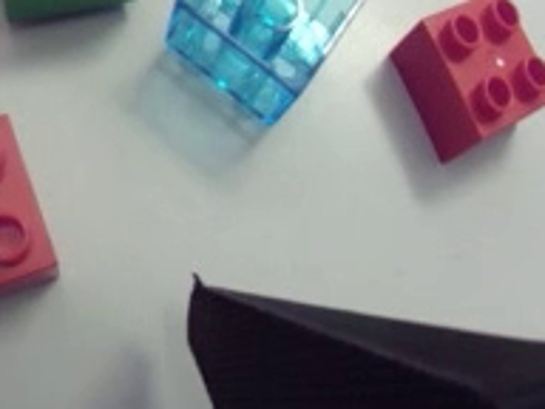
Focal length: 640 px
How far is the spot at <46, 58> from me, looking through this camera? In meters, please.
0.137 meters.

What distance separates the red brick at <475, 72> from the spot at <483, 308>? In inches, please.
2.2 inches.

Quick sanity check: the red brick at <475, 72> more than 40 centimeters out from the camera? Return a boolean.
False

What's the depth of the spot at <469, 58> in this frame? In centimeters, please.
15.0 centimeters.

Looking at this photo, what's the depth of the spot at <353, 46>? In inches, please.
6.4 inches.

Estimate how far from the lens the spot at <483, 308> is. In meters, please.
0.159 meters.

